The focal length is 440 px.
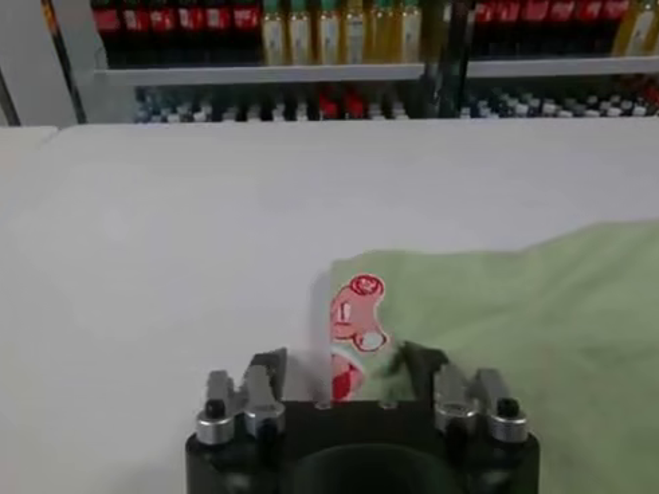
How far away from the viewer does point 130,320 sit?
27.5 cm

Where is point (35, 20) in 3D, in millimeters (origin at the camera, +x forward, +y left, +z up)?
(1674, 1130, 868)

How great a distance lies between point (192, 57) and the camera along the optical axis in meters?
1.200

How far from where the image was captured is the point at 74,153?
49.6cm

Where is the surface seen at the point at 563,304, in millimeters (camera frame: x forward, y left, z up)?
(289, -152, -37)

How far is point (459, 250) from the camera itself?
0.338m

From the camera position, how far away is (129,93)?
139.4 cm

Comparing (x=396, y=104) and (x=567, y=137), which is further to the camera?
(x=396, y=104)

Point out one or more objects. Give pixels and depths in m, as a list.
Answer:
- shirt (560, 322): 0.276 m

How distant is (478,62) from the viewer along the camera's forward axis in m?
1.200

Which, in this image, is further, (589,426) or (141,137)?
(141,137)

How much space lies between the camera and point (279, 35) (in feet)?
3.858

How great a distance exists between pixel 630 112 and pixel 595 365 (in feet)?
4.597

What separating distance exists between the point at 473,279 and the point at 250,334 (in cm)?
15.7

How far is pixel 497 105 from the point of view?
1408 millimetres

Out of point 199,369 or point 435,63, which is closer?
point 199,369

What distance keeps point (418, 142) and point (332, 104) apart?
0.868 meters

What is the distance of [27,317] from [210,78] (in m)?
1.057
